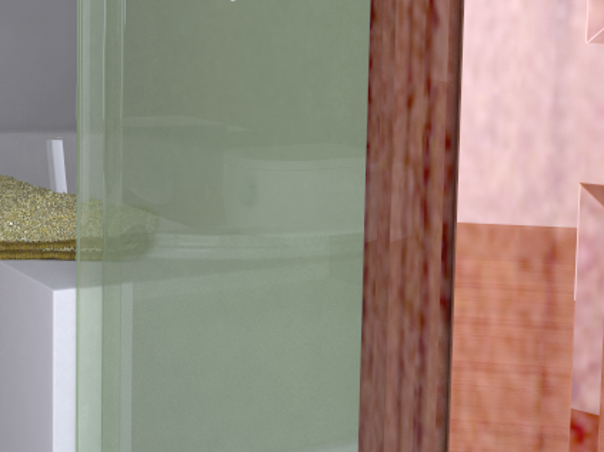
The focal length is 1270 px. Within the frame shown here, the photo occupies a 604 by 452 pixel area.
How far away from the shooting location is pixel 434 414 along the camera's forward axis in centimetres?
94

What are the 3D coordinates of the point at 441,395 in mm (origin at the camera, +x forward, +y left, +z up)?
(934, -101, -122)

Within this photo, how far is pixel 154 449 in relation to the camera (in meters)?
1.63

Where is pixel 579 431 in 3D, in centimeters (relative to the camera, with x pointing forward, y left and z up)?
(85, -18, -13)

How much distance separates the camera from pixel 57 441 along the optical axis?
5.80 ft

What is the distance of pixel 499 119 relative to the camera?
839 mm

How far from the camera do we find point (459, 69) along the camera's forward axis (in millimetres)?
896

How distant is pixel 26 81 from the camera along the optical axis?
3.50 m

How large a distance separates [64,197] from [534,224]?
135 centimetres

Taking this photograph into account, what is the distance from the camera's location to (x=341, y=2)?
1.21 metres

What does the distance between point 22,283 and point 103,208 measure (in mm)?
204

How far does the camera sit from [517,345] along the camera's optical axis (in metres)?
0.86

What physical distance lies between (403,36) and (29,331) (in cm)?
104

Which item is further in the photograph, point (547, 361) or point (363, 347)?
point (363, 347)

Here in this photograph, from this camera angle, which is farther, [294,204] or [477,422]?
[294,204]

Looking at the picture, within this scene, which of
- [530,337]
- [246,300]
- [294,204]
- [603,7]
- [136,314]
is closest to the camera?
[603,7]

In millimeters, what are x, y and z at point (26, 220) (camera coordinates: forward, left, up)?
(2007, 440, 9)

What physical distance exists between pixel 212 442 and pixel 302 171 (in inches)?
15.2

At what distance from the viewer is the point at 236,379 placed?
1441mm

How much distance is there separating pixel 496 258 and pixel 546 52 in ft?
0.47

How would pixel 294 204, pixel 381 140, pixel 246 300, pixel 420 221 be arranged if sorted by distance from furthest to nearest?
pixel 246 300
pixel 294 204
pixel 381 140
pixel 420 221

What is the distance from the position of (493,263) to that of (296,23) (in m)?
0.50

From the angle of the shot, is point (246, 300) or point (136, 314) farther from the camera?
point (136, 314)
